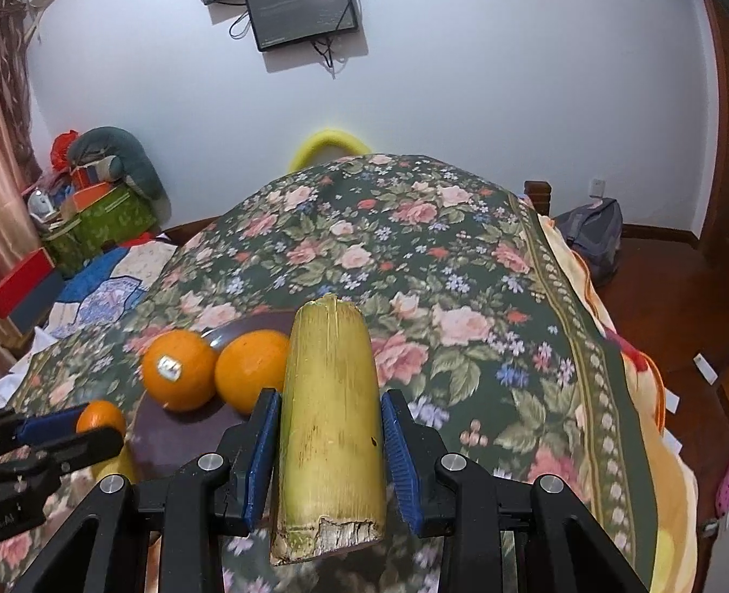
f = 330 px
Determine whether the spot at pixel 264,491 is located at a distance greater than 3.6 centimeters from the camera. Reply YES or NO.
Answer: YES
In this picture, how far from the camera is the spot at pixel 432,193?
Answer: 49.6 centimeters
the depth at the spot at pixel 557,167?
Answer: 125.6 centimeters
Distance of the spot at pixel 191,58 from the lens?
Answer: 103.9 centimeters
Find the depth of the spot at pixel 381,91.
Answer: 115.2 centimeters
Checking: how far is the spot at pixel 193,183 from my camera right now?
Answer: 142.4 centimeters
